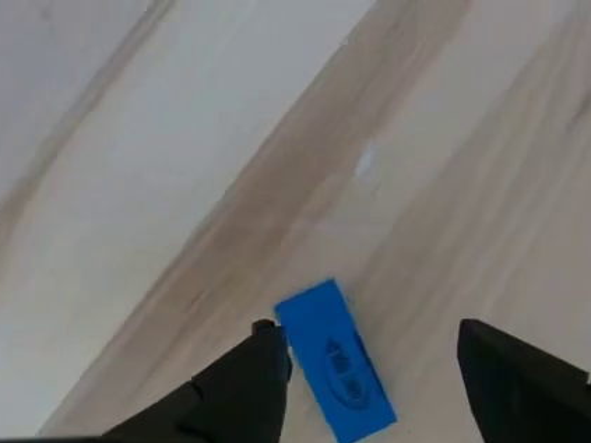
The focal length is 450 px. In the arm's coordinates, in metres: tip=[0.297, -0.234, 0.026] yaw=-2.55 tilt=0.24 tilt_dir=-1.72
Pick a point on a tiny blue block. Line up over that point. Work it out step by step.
Tiny blue block: at (336, 359)
Where the gripper would land: (347, 303)
Gap right in the image ≈ -0.004 m
Gap up in the image ≈ -0.017 m
Image right, in the arm's axes = (cos(yaw), sin(yaw)) = (cos(-2.55), sin(-2.55)) = (-0.830, -0.558)
Image up, in the arm's axes = (-sin(yaw), cos(yaw)) = (0.558, -0.830)
Move = gap right · image right + gap up · image up = -0.004 · (-0.830, -0.558) + (-0.017) · (0.558, -0.830) = (-0.006, 0.016) m
Goal = tip + move = (0.297, -0.234) + (-0.006, 0.016) = (0.291, -0.218) m
Length of the move = √((-0.006)² + 0.016²) = 0.017 m
Lined up already (within 0.02 m)? 0.017 < 0.02, so yes
